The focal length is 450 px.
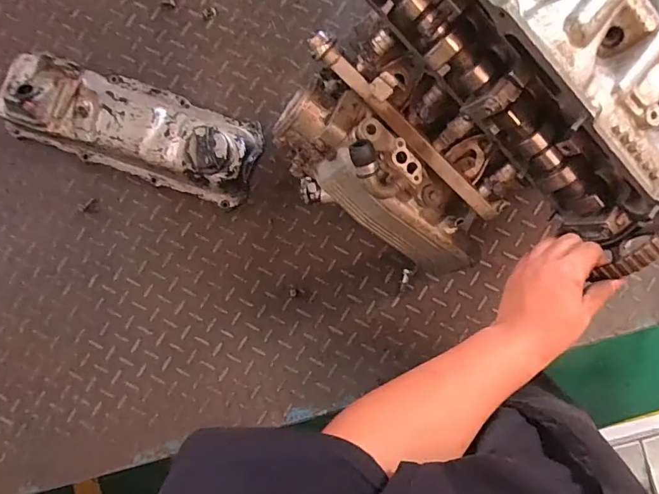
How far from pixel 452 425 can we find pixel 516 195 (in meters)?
0.42

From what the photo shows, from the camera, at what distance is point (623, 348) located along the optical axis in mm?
1301

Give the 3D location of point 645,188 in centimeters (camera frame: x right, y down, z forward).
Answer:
(29.9, -5.6, 42.3)

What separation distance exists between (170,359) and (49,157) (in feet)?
1.25

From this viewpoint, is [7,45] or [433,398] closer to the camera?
[433,398]

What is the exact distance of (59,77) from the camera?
66.0 cm

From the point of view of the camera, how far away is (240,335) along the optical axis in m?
0.70

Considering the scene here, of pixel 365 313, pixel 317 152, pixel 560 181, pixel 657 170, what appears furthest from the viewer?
pixel 365 313

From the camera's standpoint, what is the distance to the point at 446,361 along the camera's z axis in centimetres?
40.2

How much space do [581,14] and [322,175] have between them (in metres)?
0.31

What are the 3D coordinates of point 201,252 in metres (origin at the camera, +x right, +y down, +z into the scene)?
(-0.200, 0.008, 0.699)

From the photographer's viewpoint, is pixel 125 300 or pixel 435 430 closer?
pixel 435 430

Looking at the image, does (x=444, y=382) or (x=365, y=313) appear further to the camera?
(x=365, y=313)

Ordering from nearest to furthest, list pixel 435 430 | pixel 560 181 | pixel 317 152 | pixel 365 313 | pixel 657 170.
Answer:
pixel 435 430
pixel 657 170
pixel 560 181
pixel 317 152
pixel 365 313

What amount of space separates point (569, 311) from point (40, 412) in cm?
78.3

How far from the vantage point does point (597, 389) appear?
1.32m

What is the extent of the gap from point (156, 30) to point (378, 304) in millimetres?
558

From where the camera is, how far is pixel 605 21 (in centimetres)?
39.0

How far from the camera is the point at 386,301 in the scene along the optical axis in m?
0.68

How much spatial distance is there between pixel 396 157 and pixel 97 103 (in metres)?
0.47

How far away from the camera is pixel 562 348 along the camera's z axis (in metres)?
0.44

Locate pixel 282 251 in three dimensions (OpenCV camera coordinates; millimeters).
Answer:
(-72, 6, 693)

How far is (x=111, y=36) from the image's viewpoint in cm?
71.2
